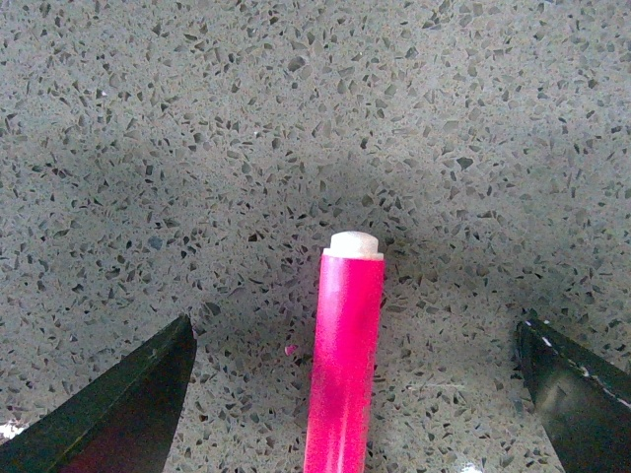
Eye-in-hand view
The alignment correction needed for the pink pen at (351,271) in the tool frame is 0.0 cm right and 1.8 cm up.
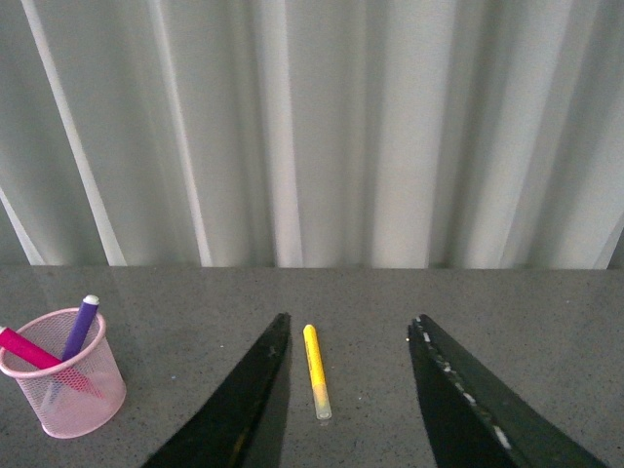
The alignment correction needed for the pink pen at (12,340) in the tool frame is 27.3 cm left and 17.7 cm down.
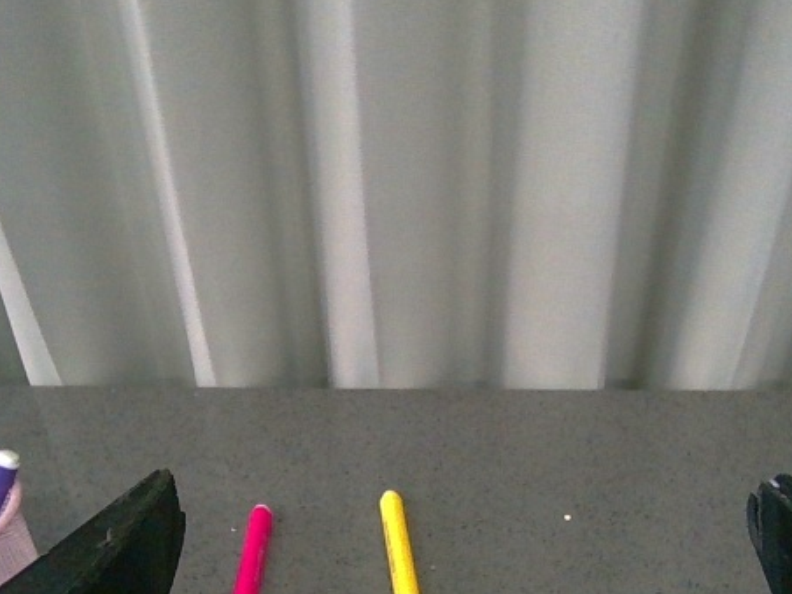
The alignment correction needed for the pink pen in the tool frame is 10.3 cm left and 28.3 cm down.
